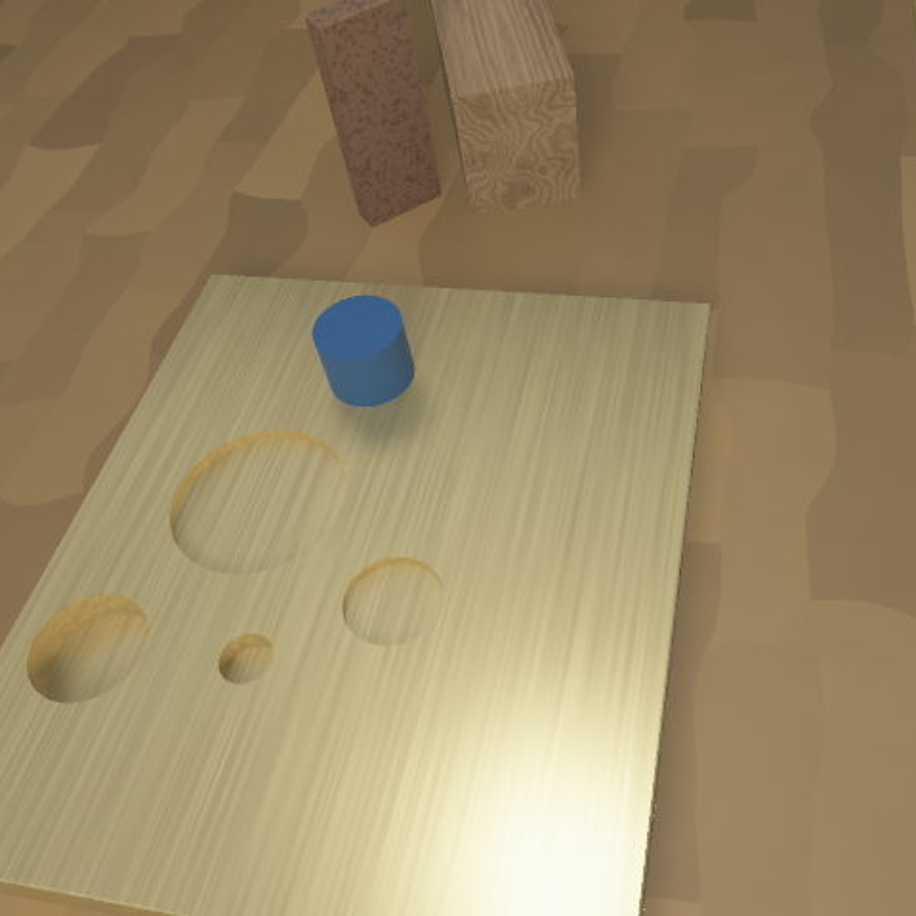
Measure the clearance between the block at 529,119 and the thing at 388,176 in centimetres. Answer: about 0.9 cm
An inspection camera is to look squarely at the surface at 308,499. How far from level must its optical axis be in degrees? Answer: about 90 deg
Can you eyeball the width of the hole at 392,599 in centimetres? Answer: about 2.5 cm
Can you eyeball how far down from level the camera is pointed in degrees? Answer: about 50 deg
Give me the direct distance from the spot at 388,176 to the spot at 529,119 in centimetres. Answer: about 5.4 cm
